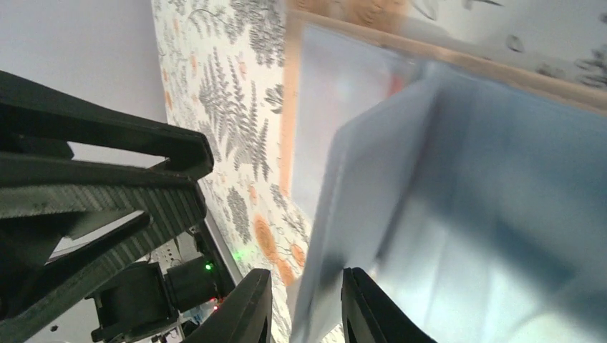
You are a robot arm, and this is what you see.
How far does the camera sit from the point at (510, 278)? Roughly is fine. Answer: Approx. 90 millimetres.
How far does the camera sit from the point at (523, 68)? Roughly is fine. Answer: Approx. 75 millimetres.
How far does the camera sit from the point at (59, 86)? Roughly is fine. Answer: Approx. 459 millimetres.
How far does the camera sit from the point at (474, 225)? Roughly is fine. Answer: Approx. 95 millimetres.
